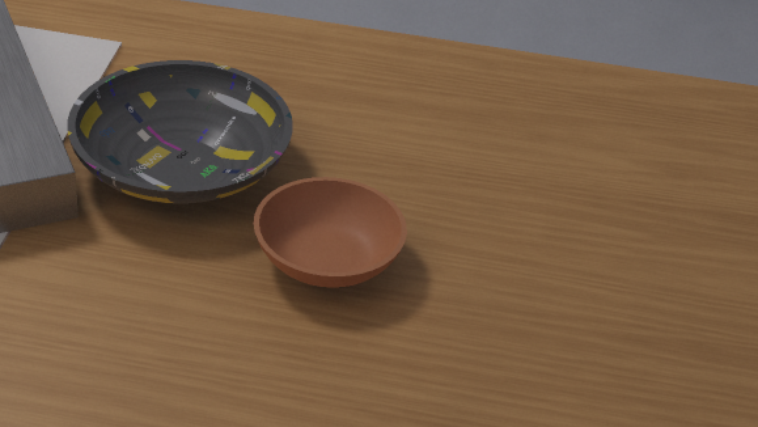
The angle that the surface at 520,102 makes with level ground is 0 deg.
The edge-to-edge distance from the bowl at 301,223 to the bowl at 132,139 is 11mm.
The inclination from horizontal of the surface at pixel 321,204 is 52 deg.
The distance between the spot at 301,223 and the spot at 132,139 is 125mm.
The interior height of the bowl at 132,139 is 31mm.
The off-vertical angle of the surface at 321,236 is 90 deg.
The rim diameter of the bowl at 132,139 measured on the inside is 121mm.
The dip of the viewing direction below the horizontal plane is 39 deg.
